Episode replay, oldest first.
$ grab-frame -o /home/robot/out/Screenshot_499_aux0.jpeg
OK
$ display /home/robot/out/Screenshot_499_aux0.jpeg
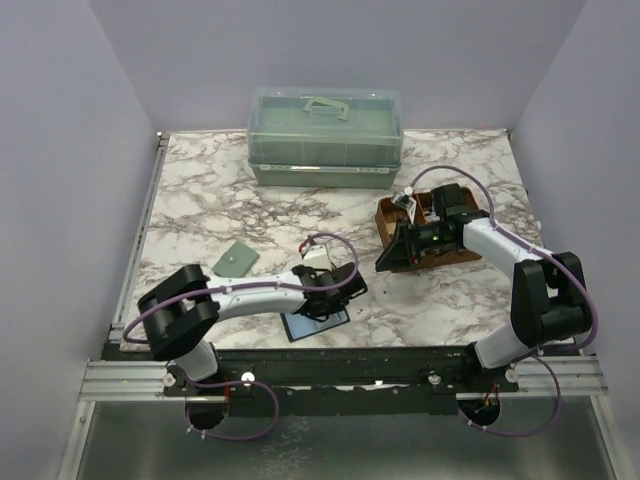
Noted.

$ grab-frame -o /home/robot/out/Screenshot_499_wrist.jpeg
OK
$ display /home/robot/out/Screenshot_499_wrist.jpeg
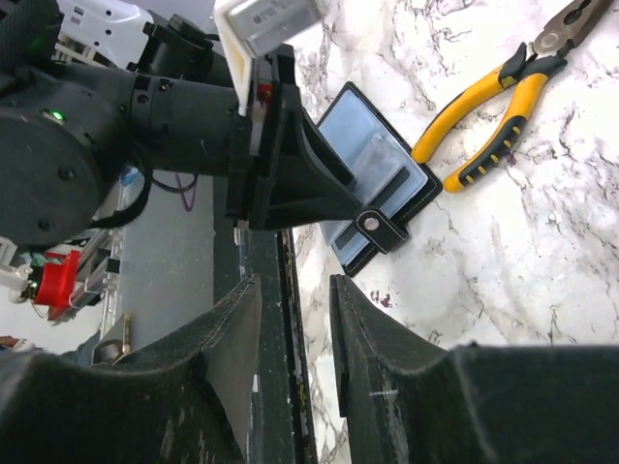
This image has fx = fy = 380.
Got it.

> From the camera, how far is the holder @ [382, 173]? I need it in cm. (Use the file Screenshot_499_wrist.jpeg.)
Its depth is about 29.3cm.
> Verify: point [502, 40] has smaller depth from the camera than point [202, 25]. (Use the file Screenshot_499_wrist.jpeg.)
Yes.
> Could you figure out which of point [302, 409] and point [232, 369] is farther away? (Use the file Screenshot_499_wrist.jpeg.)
It's point [302, 409].
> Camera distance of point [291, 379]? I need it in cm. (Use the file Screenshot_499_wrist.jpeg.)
Its depth is about 34.1cm.
